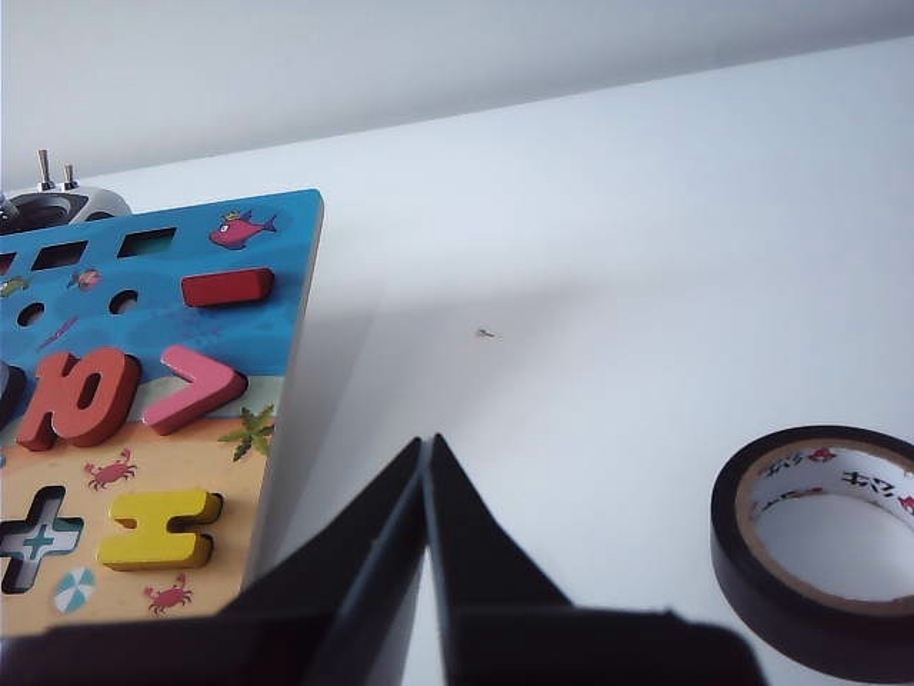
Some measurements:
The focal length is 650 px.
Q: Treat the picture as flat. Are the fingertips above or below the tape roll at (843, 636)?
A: above
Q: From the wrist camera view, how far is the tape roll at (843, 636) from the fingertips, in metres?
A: 0.099 metres
